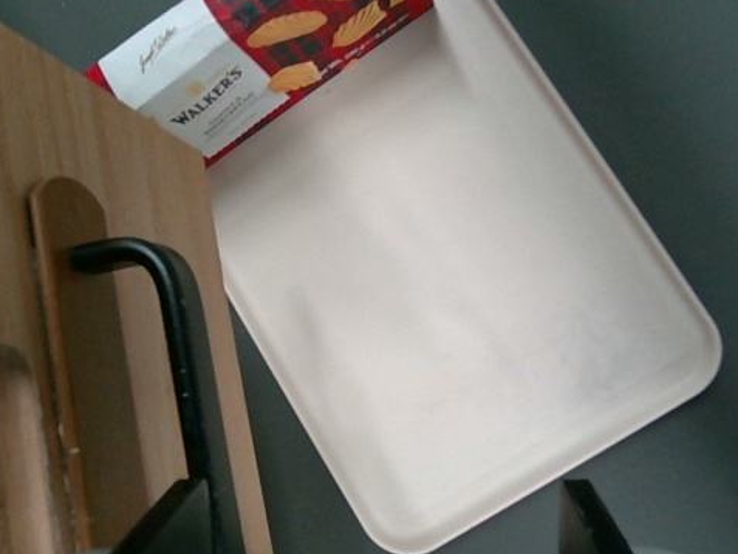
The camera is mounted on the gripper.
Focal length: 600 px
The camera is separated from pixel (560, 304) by 15.5 in.
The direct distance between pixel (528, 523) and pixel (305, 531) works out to 6.2 in.
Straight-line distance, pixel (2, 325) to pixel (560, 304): 12.8 in.
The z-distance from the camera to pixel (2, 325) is 6.0 in.
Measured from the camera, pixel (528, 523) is 15.4 in away.
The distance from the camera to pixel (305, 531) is 16.8 in.
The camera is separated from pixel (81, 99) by 8.4 in.
